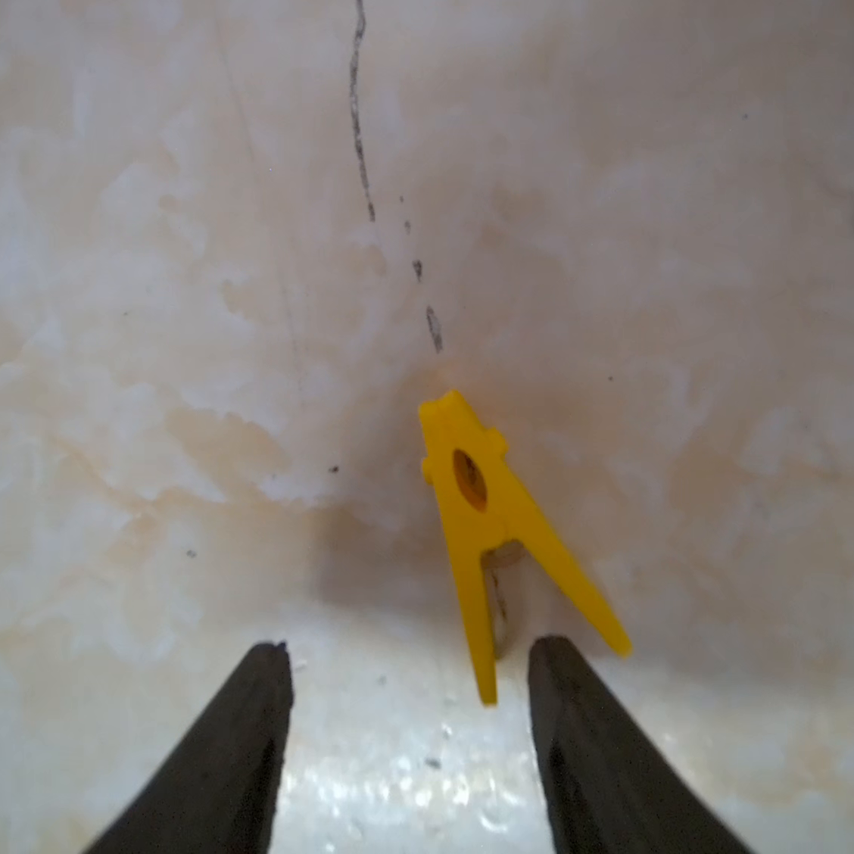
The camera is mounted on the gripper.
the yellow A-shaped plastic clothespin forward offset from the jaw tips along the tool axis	1 cm
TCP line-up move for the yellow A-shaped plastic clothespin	2 cm right and 3 cm up
